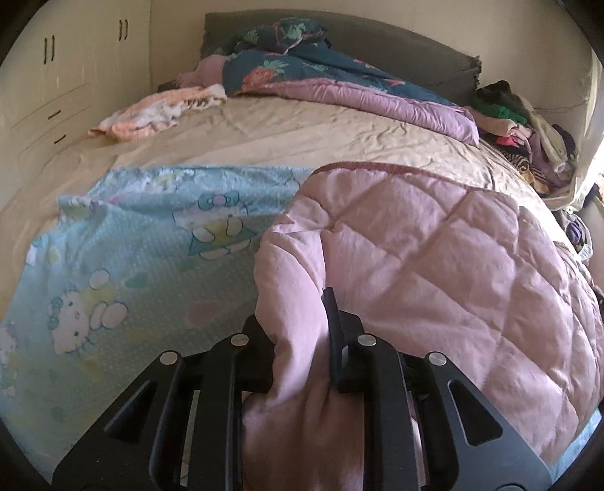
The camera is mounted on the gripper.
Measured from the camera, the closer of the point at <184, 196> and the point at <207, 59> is the point at <184, 196>.
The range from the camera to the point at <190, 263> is 20.8 cm.
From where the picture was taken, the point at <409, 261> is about 12.8 cm away.
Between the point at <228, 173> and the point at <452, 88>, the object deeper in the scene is the point at <452, 88>.
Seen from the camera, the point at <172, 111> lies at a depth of 58.0 cm.
